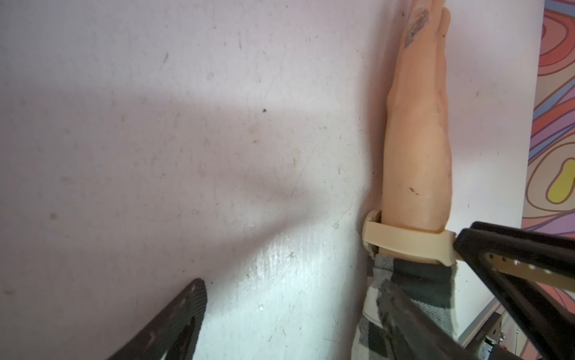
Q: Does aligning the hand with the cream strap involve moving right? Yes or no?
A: Yes.
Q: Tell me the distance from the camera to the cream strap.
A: About 12.8 cm.
